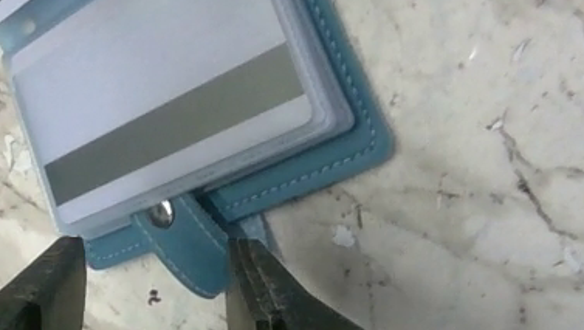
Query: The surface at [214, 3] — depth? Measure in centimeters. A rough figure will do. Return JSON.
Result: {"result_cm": 16}
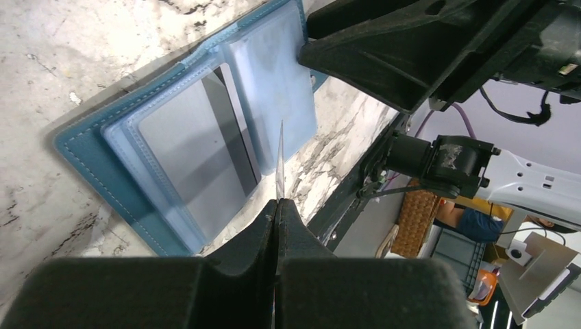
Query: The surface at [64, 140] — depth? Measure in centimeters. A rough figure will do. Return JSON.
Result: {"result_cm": 10}
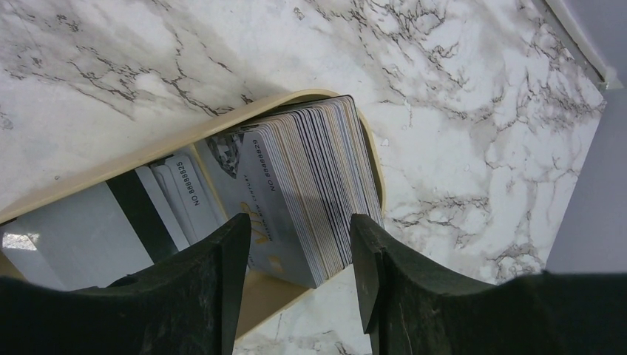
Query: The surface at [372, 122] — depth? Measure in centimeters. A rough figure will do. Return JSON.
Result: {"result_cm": 23}
